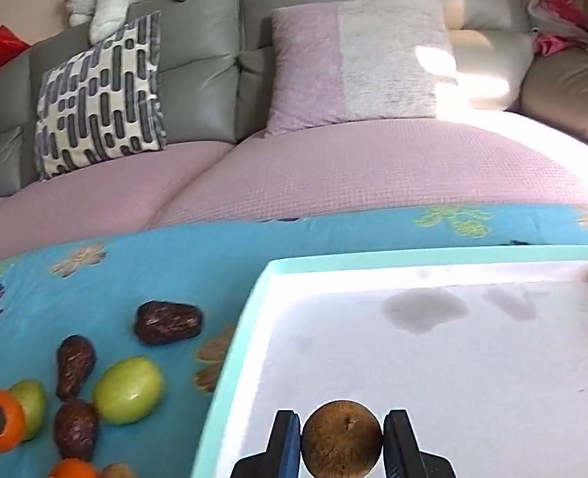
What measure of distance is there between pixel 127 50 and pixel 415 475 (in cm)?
111.4

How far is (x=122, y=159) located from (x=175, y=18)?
18.04 inches

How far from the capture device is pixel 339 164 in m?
0.575

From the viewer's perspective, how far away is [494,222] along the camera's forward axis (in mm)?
378

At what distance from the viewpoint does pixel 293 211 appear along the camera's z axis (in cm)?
50.3

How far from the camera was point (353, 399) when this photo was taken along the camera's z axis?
22.1cm

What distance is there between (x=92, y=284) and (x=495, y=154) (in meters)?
0.536

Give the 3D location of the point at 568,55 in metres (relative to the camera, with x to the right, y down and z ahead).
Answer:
(0.653, -0.499, 0.801)

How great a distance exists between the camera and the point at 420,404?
20.8cm

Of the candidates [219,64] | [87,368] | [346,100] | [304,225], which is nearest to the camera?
[87,368]

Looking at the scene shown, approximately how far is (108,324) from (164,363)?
9.2cm

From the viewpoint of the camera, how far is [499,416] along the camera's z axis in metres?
0.188

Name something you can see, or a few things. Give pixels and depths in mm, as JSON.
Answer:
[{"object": "shallow teal-rimmed white tray", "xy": [474, 259], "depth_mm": 290}, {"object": "round rough brown fruit", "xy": [342, 442], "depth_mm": 106}]

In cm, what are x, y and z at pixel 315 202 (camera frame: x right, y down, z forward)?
(2.5, -4.5, 50.3)

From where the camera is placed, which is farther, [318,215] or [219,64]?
[219,64]

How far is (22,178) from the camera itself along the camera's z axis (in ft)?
3.922

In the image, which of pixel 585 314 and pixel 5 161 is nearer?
pixel 585 314

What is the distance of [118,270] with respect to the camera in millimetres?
423
